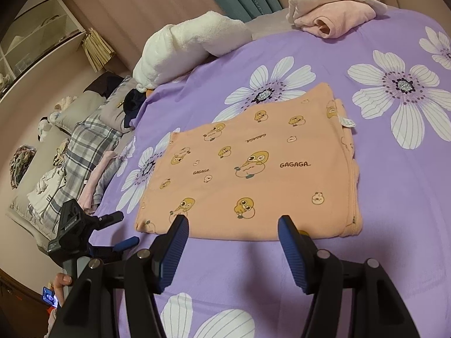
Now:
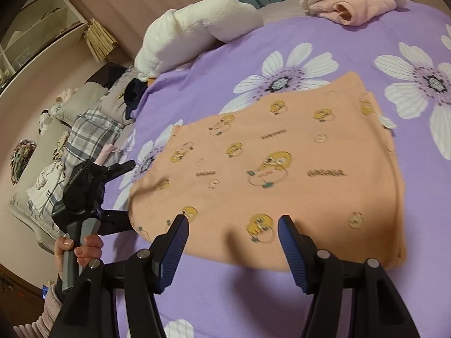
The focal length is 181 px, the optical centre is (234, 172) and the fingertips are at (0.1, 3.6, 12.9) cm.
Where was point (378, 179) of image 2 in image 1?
[335, 167]
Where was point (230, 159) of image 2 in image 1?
[221, 159]
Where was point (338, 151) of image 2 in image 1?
[305, 148]
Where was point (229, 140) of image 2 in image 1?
[221, 144]
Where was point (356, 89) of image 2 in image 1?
[326, 97]
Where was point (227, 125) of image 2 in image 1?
[219, 132]
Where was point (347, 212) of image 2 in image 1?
[311, 192]
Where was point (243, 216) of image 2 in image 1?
[231, 201]
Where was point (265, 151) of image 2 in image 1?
[249, 152]
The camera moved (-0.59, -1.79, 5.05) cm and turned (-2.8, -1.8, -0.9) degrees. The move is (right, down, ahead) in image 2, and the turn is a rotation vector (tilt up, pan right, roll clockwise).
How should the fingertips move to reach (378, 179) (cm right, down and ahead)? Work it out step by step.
Same point in image 1: (335, 167)
Lens distortion: too large to triangulate
Depth by eye ~ 11.1 cm
Right of the camera ~ 11.6 cm
Down from the camera ~ 0.6 cm
From the fingertips = (right, down, depth) - fingertips = (11.6, 0.6, 11.1) - (0.1, 3.6, 12.9) = (11.5, -3.0, -1.8) cm
Between the fingers? no
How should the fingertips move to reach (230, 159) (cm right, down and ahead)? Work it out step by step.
Same point in image 1: (221, 159)
Lens distortion: small
With the camera's turn undone = (221, 159) rotated by (2.8, 1.8, 0.9) degrees = (227, 150)
Disparity in y = 150 - 159 = -9 px, too small to triangulate
Depth by eye ~ 22.8 cm
Right of the camera = (x - centre x) * depth / focal length = (230 - 234) * 22.8 / 181 = -0.5 cm
Down from the camera = (y - centre y) * depth / focal length = (159 - 172) * 22.8 / 181 = -1.6 cm
From the fingertips = (right, down, depth) - fingertips = (-0.5, -1.6, 22.8) - (0.1, 3.6, 12.9) = (-0.6, -5.2, 9.9) cm
Between the fingers? no
